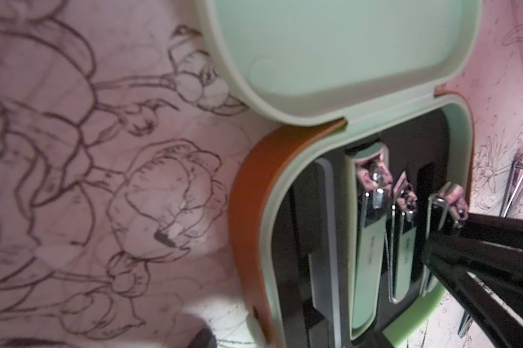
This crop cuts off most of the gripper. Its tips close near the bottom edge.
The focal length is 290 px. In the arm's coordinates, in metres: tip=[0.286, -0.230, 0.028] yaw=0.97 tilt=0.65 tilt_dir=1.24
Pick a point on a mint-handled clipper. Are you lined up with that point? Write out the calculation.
Mint-handled clipper: at (370, 172)
Where the gripper would land if lowered straight down: (288, 342)
Gap right in the image ≈ 0.028 m
Gap up in the image ≈ 0.052 m
Image right, in the arm's axes = (cos(yaw), sin(yaw)) = (cos(0.97), sin(0.97)) = (0.565, 0.825)
Image up, in the arm's axes = (-sin(yaw), cos(yaw)) = (-0.825, 0.565)
Move = gap right × image right + gap up × image up = 0.028 × (0.565, 0.825) + 0.052 × (-0.825, 0.565) = (-0.027, 0.052) m
Goal = tip + move = (0.286, -0.230) + (-0.027, 0.052) = (0.259, -0.178) m
Distance to move = √((-0.027)² + 0.052²) = 0.059 m
Lined up (within 0.02 m)? 0.059 ≥ 0.02, so no
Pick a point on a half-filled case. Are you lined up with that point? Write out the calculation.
Half-filled case: at (341, 21)
Where the gripper would land if lowered straight down: (288, 342)
Gap right in the image ≈ 0.017 m
Gap up in the image ≈ 0.093 m
Image right, in the arm's axes = (cos(yaw), sin(yaw)) = (cos(0.97), sin(0.97)) = (0.565, 0.825)
Image up, in the arm's axes = (-sin(yaw), cos(yaw)) = (-0.825, 0.565)
Move = gap right × image right + gap up × image up = 0.017 × (0.565, 0.825) + 0.093 × (-0.825, 0.565) = (-0.067, 0.067) m
Goal = tip + move = (0.286, -0.230) + (-0.067, 0.067) = (0.219, -0.163) m
Distance to move = √((-0.067)² + 0.067²) = 0.095 m
Lined up (within 0.02 m)? 0.095 ≥ 0.02, so no
